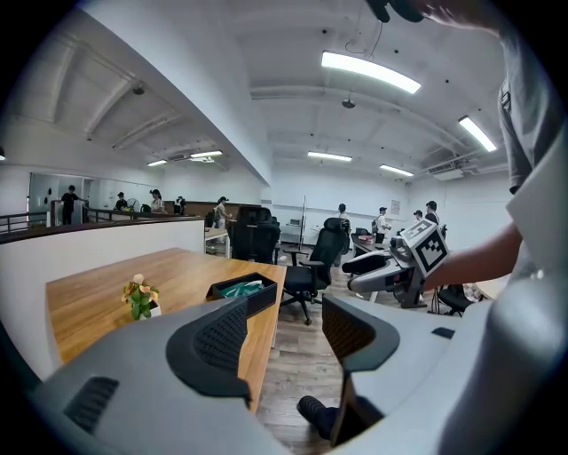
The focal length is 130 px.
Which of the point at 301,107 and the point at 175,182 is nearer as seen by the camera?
the point at 301,107

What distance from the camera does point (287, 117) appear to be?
2.771 meters

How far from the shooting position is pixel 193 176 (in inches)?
189.36

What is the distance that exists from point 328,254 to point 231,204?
13.986ft

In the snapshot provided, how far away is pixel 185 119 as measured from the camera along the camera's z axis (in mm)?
2455

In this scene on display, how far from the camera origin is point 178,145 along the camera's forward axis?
3.714m

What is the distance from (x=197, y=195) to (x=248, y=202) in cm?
228.7

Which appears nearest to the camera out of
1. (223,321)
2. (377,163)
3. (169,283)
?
(223,321)

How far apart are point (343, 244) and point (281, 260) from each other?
230.8 centimetres

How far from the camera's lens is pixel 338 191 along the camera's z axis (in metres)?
4.607

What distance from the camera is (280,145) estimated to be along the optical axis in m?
3.822

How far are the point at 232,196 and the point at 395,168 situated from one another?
553.5cm

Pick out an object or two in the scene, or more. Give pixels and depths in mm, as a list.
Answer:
- box [244, 292]: 420 mm

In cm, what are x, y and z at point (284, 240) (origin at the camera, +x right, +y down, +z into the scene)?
(0.7, 44.1, 486.7)

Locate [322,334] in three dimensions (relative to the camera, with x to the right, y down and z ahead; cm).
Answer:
(38.3, 106.2, 110.4)

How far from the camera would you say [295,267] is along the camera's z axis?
165.9 cm

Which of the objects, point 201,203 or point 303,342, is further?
point 201,203

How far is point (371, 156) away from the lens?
3632mm
